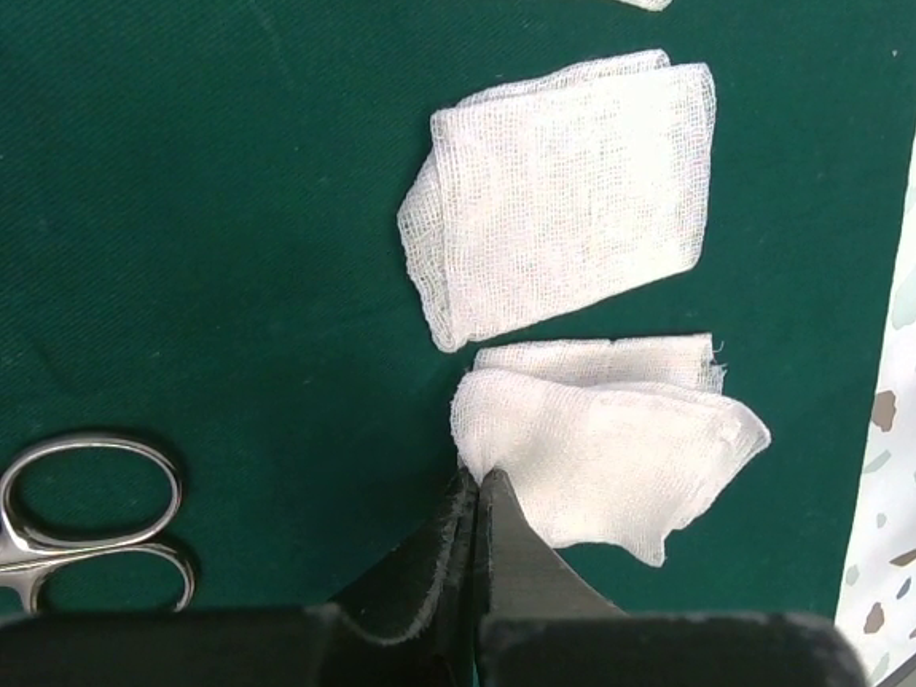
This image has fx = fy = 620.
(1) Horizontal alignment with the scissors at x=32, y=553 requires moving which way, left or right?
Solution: left
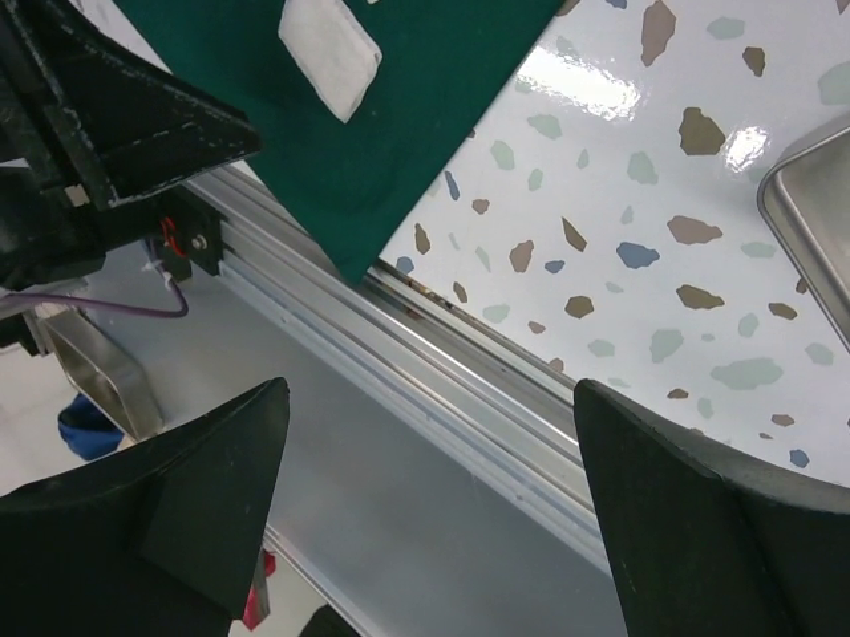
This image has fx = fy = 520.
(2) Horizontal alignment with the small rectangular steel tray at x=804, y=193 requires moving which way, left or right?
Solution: right
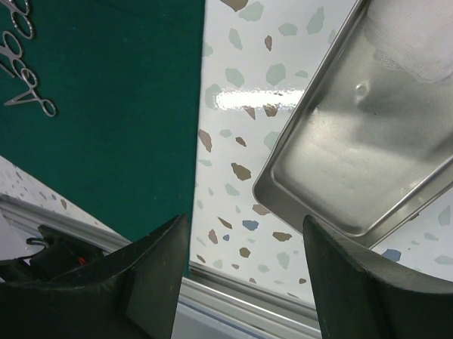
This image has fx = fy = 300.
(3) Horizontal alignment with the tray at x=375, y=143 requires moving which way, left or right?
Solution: right
